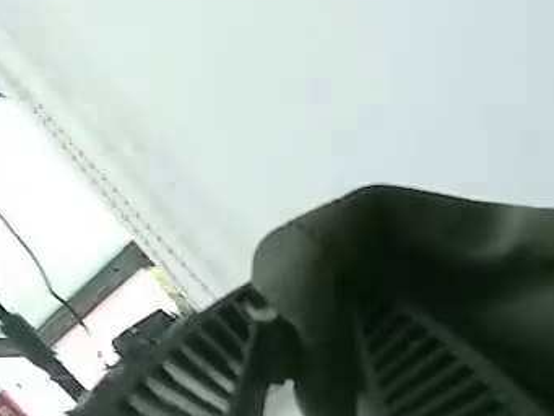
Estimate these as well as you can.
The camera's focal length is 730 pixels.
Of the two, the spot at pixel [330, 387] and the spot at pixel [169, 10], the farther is the spot at pixel [169, 10].
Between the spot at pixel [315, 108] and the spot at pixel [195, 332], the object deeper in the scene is the spot at pixel [315, 108].
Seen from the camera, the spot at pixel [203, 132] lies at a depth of 67.1cm.
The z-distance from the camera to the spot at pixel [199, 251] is 71.2cm.
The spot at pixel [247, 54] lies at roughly 62.9cm from the camera.
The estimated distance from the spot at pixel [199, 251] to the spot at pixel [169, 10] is 22.4cm.
